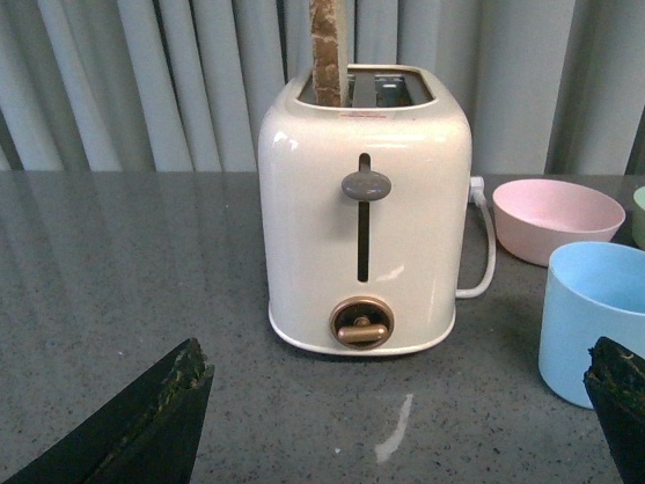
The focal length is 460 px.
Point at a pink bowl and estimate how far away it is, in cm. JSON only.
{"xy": [542, 214], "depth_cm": 48.8}
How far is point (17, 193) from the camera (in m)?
0.564
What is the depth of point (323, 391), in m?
0.289
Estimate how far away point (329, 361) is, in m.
0.312
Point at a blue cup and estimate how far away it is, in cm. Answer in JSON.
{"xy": [617, 292], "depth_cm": 29.8}
